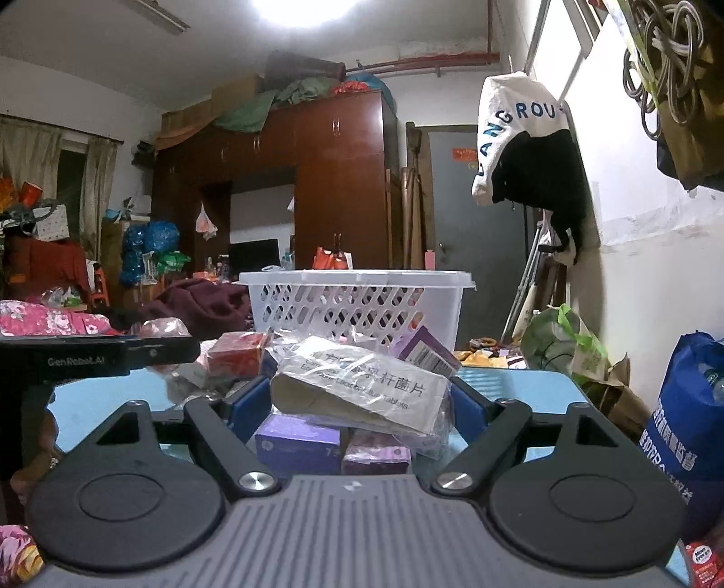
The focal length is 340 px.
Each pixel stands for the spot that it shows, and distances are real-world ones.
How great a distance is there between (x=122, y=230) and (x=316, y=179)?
2232 millimetres

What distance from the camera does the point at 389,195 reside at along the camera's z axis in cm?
252.7

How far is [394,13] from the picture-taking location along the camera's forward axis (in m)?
2.21

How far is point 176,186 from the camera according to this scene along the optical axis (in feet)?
10.33

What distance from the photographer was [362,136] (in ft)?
8.15

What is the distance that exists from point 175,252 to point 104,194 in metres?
1.31

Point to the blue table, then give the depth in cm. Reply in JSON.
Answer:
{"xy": [520, 384], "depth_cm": 36.6}

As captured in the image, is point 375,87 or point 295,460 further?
point 375,87

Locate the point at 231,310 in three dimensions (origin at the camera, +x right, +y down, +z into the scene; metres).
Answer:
(-0.435, 0.027, 1.109)

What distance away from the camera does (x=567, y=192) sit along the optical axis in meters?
1.08

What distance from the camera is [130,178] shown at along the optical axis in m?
3.20

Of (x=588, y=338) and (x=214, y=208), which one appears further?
(x=214, y=208)

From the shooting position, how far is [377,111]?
2427mm

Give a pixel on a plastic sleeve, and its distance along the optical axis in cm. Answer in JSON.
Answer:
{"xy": [362, 384], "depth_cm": 13.1}

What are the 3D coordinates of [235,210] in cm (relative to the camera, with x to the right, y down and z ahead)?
(-134.3, -100.5, 345.2)

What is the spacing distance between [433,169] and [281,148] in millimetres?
1334

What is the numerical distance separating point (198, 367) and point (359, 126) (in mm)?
2661

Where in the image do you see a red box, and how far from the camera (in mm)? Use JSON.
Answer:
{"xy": [235, 360], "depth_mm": 270}

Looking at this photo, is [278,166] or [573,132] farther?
[278,166]

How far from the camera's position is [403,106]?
288.4cm
